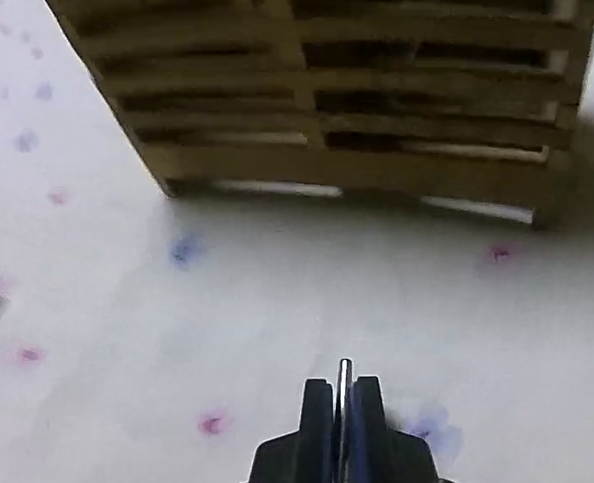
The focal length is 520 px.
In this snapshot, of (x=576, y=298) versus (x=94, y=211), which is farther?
(x=94, y=211)

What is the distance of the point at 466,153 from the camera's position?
14.0 centimetres

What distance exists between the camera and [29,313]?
175 mm

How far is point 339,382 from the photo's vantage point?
136 mm

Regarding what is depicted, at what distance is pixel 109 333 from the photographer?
0.532ft

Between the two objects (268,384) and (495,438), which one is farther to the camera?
(268,384)

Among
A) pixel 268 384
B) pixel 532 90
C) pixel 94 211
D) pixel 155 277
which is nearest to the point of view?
pixel 532 90

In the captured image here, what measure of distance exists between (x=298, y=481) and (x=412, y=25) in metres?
0.098

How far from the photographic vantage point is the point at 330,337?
14.6 cm

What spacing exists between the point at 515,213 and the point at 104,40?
0.136 meters

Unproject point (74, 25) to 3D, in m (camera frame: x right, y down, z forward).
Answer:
(-0.066, -0.063, 0.135)

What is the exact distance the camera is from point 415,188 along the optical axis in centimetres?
15.8

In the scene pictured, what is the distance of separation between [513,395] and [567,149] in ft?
0.222

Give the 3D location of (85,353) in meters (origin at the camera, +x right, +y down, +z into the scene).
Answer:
(-0.070, 0.036, 0.160)

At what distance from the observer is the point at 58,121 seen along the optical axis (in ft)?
0.798

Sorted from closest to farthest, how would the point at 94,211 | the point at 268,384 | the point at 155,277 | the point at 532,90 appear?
1. the point at 532,90
2. the point at 268,384
3. the point at 155,277
4. the point at 94,211

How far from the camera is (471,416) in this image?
0.123 meters

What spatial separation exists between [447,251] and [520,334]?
0.034m

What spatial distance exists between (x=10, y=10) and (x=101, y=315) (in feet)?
1.197

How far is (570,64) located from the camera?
10.4cm

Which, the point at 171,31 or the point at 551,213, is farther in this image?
the point at 551,213

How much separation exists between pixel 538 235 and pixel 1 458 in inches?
7.42

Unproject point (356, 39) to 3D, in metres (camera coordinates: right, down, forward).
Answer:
(0.014, -0.048, 0.118)
